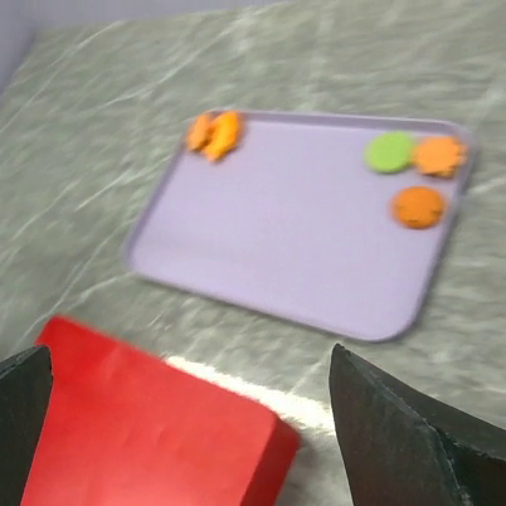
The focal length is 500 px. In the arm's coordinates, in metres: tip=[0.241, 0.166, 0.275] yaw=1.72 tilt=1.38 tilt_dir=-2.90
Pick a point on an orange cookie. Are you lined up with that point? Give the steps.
Orange cookie: at (417, 207)
Going straight down, the gripper lands at: (353, 477)
Offset right in the image ≈ 0.084 m
Offset up in the image ≈ 0.215 m
Image right, in the arm's axes = (cos(yaw), sin(yaw)) = (cos(1.72), sin(1.72)) = (-0.149, 0.989)
Image up, in the arm's axes = (-sin(yaw), cos(yaw)) = (-0.989, -0.149)
Move = offset right × image right + offset up × image up = 0.084 × (-0.149, 0.989) + 0.215 × (-0.989, -0.149) = (-0.225, 0.051) m
Goal = tip + move = (0.241, 0.166) + (-0.225, 0.051) = (0.016, 0.217) m
Length of the move = √((-0.225)² + 0.051²) = 0.231 m
Lined up (within 0.02 m)? 0.231 ≥ 0.02, so no
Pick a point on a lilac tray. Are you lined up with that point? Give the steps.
Lilac tray: at (283, 229)
Going straight down, the gripper lands at: (353, 477)
Offset right in the image ≈ -0.035 m
Offset up in the image ≈ 0.229 m
Image right, in the arm's axes = (cos(yaw), sin(yaw)) = (cos(1.72), sin(1.72)) = (-0.149, 0.989)
Image up, in the arm's axes = (-sin(yaw), cos(yaw)) = (-0.989, -0.149)
Move = offset right × image right + offset up × image up = -0.035 × (-0.149, 0.989) + 0.229 × (-0.989, -0.149) = (-0.221, -0.069) m
Goal = tip + move = (0.241, 0.166) + (-0.221, -0.069) = (0.020, 0.097) m
Length of the move = √((-0.221)² + (-0.069)²) = 0.232 m
Lined up (within 0.02 m)? 0.232 ≥ 0.02, so no
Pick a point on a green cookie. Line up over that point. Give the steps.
Green cookie: at (389, 151)
Going straight down, the gripper lands at: (353, 477)
Offset right in the image ≈ 0.071 m
Offset up in the image ≈ 0.280 m
Image right, in the arm's axes = (cos(yaw), sin(yaw)) = (cos(1.72), sin(1.72)) = (-0.149, 0.989)
Image up, in the arm's axes = (-sin(yaw), cos(yaw)) = (-0.989, -0.149)
Move = offset right × image right + offset up × image up = 0.071 × (-0.149, 0.989) + 0.280 × (-0.989, -0.149) = (-0.287, 0.028) m
Goal = tip + move = (0.241, 0.166) + (-0.287, 0.028) = (-0.046, 0.194) m
Length of the move = √((-0.287)² + 0.028²) = 0.288 m
Lined up before moving (within 0.02 m)? 0.288 ≥ 0.02, so no
